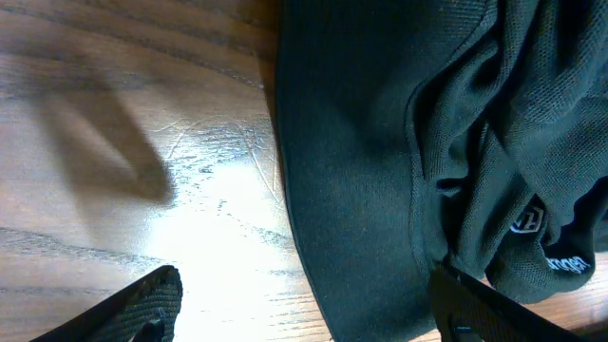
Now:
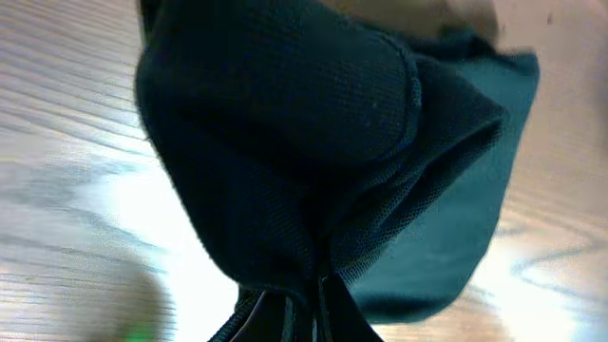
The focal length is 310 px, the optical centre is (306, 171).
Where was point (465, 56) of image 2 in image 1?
out of view
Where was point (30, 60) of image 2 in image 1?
out of view
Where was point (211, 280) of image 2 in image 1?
[223, 290]
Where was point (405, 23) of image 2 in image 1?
out of view
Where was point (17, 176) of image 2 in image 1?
out of view
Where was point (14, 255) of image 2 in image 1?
out of view
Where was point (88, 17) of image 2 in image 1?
out of view
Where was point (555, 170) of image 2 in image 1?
out of view
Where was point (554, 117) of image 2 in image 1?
out of view
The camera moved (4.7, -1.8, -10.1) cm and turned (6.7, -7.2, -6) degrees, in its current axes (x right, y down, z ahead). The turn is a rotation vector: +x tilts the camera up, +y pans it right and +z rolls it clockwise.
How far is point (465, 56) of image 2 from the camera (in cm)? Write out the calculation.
Same point in image 1: out of view, so can't triangulate
Depth by eye ≈ 21.5 cm
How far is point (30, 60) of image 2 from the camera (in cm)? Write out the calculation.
Same point in image 1: out of view, so can't triangulate
Depth by eye ≈ 16.8 cm
